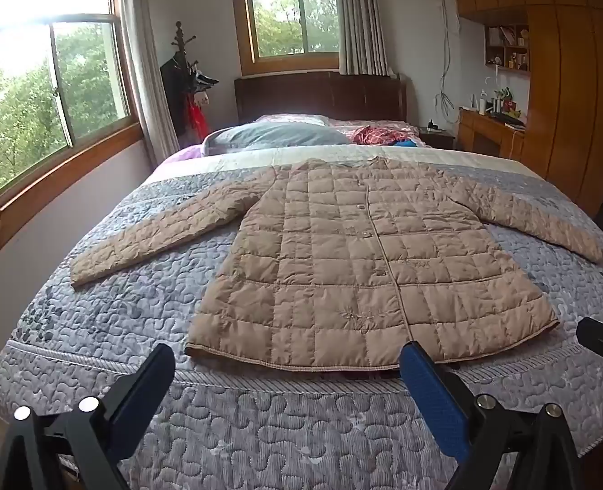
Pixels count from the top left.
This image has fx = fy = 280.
At which pixel can you see a grey patterned bedspread, and how far away, in centimeters?
Answer: <243, 445>, 20.8 cm
How far is the tan quilted coat at pixel <361, 264> to the point at <282, 396>?
Answer: 21.0 cm
